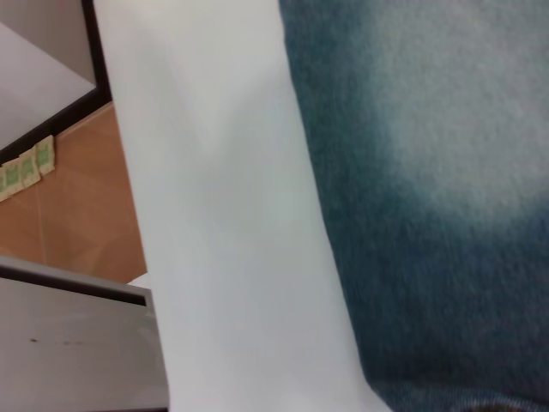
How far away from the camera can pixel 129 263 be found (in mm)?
1249

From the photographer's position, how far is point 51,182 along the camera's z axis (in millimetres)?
1442

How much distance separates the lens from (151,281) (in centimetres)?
27.6

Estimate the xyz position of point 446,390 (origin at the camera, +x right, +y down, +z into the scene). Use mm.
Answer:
(63, 70, 200)

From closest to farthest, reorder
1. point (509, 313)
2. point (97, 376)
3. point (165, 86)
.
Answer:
point (509, 313), point (165, 86), point (97, 376)

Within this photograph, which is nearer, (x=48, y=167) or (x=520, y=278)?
(x=520, y=278)

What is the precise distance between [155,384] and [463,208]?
50.0 centimetres

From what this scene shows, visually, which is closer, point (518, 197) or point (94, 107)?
point (518, 197)

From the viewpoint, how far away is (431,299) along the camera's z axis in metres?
0.213

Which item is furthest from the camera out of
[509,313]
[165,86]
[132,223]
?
[132,223]

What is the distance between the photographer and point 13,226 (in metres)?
1.456

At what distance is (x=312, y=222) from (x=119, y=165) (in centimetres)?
119.4

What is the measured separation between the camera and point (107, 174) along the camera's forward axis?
1.361 metres

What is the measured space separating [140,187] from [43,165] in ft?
4.289

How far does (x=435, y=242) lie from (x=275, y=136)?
0.099 meters

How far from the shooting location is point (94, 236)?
132.0 cm

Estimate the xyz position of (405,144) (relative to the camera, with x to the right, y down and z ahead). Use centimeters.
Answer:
(5.7, -2.9, 23.8)

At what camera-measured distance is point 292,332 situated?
0.772 ft

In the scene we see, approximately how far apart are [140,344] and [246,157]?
1.407ft

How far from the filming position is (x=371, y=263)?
22.6 centimetres

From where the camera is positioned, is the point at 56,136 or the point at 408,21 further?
the point at 56,136

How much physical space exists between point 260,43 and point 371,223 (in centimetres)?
12.7

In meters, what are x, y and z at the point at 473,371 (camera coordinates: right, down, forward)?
(0.073, 0.062, 0.199)
